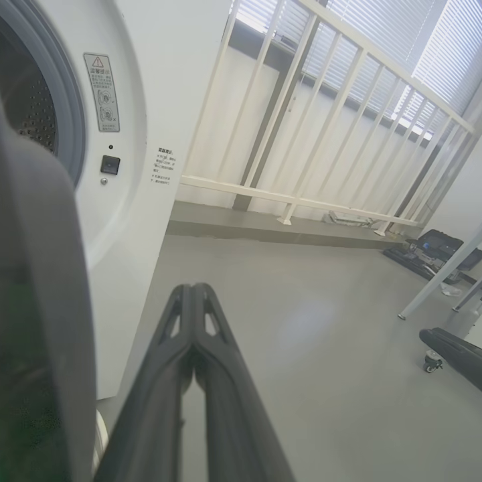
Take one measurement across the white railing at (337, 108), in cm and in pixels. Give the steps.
Physical span ~ 76.3 cm
Opposite edges: (299, 205), (365, 37)
Span in the image = sqrt((365 - 299)**2 + (205 - 37)**2) = 180 px
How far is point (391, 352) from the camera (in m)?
1.063
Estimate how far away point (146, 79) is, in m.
0.350
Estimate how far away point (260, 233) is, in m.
1.586
